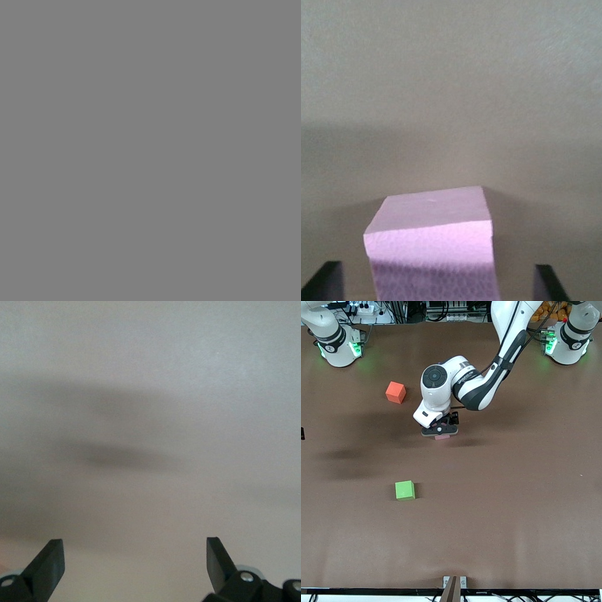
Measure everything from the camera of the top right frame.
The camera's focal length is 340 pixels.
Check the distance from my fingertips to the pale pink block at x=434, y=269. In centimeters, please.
2.9 cm
